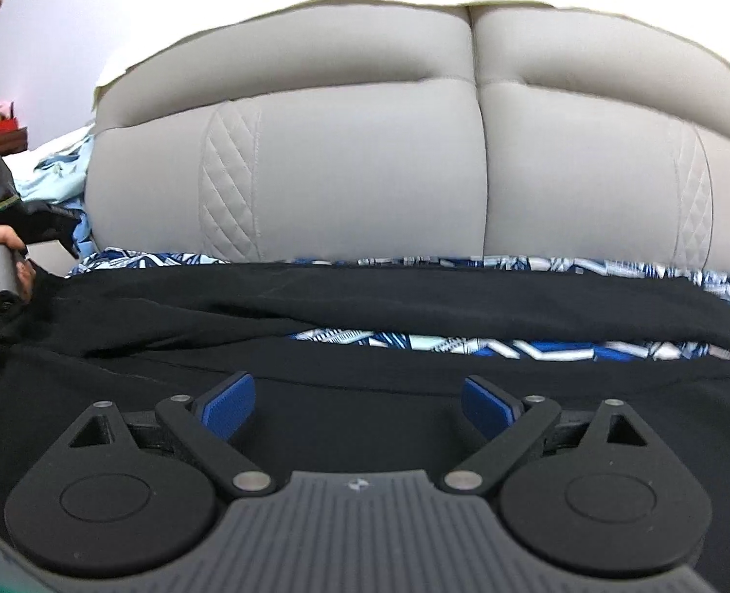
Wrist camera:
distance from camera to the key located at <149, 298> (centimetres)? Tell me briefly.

The camera can't see the key from here.

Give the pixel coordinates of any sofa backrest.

<339, 174>

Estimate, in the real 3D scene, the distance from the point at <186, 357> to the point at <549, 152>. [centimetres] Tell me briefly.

About 44.9 centimetres.

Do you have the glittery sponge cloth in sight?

No

